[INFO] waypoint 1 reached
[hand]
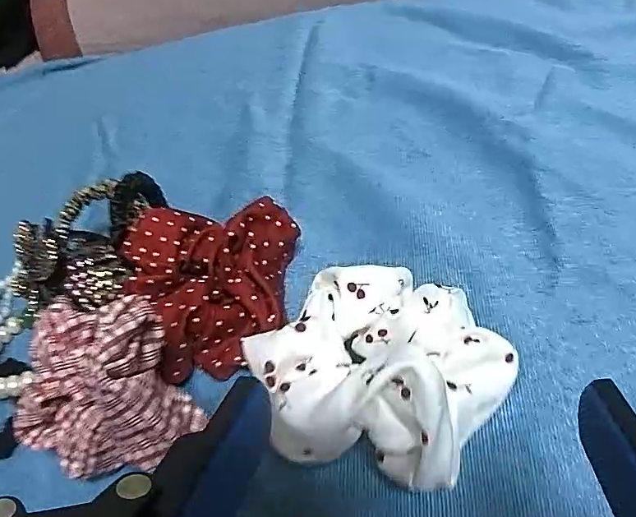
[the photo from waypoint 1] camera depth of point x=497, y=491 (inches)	5.7
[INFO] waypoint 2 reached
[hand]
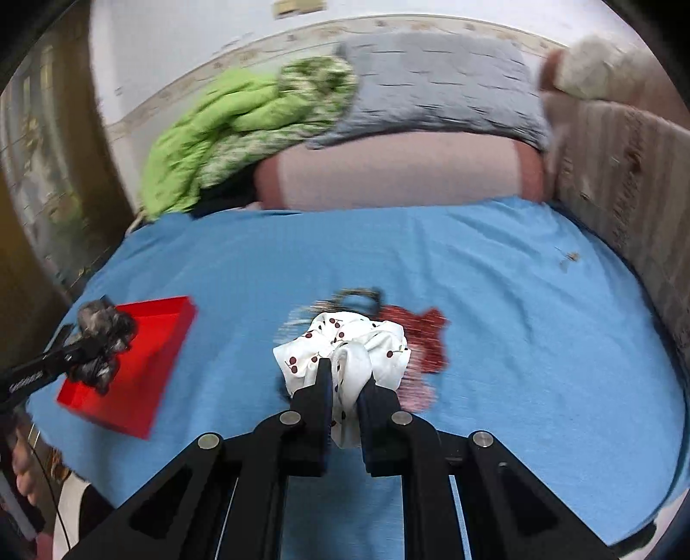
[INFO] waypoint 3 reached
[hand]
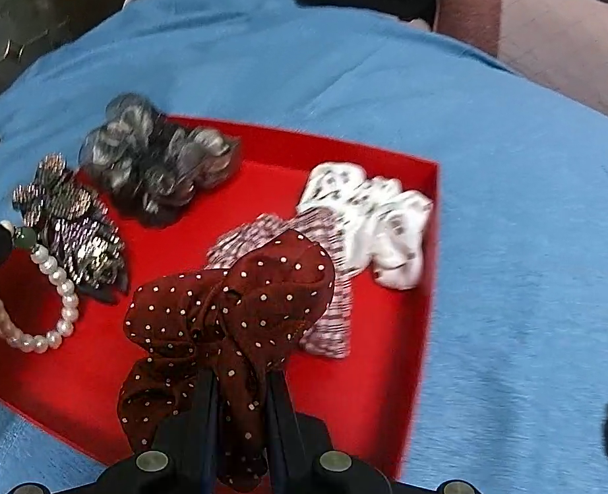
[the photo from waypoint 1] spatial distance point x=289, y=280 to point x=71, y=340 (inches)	4.1
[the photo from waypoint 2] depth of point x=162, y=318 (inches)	15.2
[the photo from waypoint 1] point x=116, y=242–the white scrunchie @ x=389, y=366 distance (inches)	5.8
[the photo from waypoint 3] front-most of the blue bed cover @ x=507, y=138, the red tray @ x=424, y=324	red tray
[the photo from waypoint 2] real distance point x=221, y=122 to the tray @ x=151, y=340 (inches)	25.1
